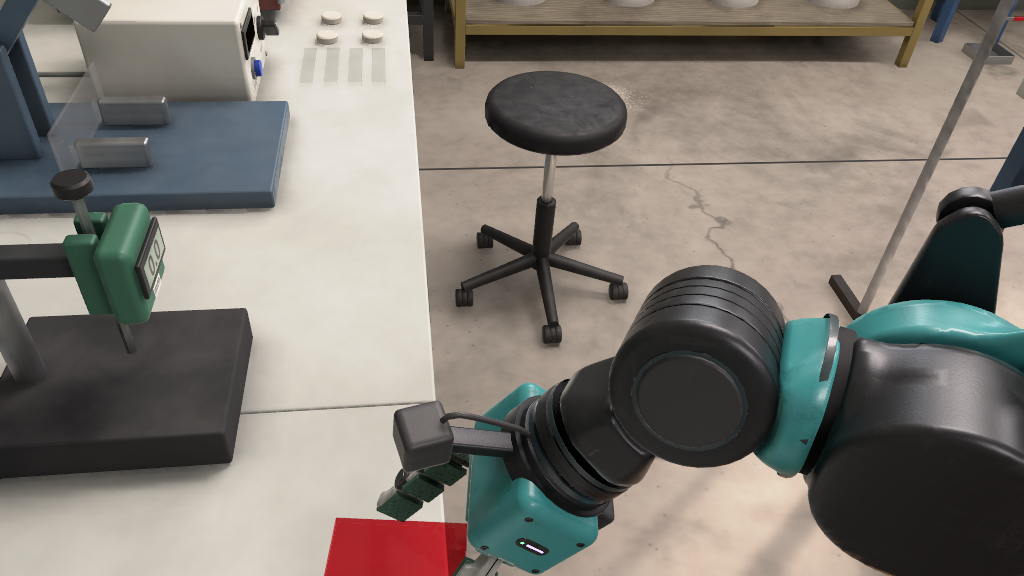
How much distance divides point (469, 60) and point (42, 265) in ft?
9.224

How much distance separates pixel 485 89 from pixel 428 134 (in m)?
0.410

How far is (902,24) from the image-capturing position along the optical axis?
3301mm

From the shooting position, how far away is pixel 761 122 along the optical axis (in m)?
2.972

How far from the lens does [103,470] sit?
635 mm

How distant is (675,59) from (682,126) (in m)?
0.583

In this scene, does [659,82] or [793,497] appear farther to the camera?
[659,82]

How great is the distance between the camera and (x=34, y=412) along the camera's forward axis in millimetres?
630

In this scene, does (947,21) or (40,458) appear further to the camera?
(947,21)

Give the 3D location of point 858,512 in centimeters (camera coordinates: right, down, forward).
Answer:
(14.1, 9.1, 32.1)

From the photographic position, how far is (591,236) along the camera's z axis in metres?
2.364

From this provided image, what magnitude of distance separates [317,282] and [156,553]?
0.321 metres

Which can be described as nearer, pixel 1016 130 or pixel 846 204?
pixel 846 204

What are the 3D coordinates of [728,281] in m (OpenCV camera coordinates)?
(0.100, -0.003, 0.364)

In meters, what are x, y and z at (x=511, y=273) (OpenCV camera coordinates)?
(-0.001, -0.038, 2.082)

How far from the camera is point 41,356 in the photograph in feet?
2.216

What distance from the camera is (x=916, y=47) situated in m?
3.606

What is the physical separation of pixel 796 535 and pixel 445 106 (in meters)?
1.941

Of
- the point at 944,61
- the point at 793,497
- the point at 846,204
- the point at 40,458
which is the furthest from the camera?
the point at 944,61

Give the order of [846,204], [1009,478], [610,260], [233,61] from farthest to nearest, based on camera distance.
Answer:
1. [846,204]
2. [610,260]
3. [233,61]
4. [1009,478]

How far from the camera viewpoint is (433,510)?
0.629m

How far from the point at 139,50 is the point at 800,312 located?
1744mm

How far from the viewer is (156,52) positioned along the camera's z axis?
101.7 centimetres
